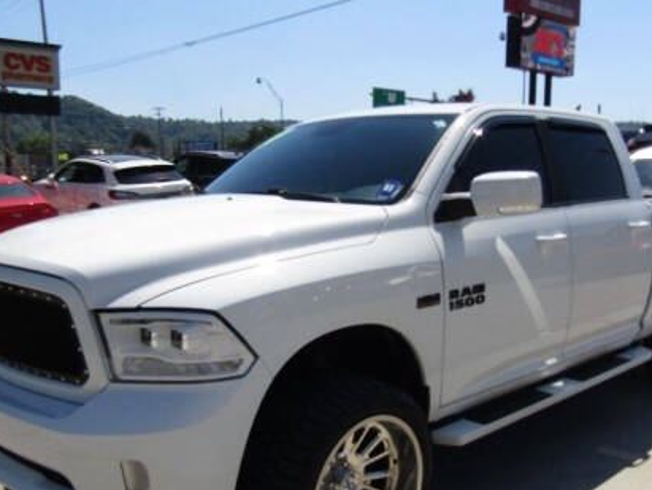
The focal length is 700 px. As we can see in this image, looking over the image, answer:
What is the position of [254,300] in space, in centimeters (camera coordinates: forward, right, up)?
(226, -23, -18)

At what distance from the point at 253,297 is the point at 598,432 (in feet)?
9.35

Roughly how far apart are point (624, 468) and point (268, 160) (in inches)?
99.8

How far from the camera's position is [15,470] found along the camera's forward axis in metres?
2.47

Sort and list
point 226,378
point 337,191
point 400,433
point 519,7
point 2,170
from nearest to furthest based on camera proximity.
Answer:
1. point 226,378
2. point 400,433
3. point 337,191
4. point 519,7
5. point 2,170

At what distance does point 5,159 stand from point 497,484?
30470 millimetres

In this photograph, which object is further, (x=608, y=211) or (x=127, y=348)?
(x=608, y=211)

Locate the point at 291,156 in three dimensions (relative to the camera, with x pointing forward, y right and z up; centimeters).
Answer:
(379, -18, 47)

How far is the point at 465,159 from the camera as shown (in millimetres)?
3262

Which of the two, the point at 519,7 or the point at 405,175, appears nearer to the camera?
the point at 405,175

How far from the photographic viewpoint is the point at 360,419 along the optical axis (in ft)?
8.05

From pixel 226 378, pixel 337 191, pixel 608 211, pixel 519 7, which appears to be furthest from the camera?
pixel 519 7

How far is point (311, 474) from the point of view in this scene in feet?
7.60

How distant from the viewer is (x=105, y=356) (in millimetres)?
2215

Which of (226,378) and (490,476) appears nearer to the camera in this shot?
(226,378)

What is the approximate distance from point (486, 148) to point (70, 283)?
203 cm

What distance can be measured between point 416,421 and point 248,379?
2.63 feet

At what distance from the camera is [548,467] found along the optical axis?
3.68 metres

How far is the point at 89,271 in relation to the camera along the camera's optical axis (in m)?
2.29

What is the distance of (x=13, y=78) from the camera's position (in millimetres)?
25711

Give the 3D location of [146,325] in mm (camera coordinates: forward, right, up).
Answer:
(2203, -556, -253)

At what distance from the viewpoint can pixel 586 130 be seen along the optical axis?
4.18 meters

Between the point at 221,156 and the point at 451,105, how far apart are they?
15.0 metres
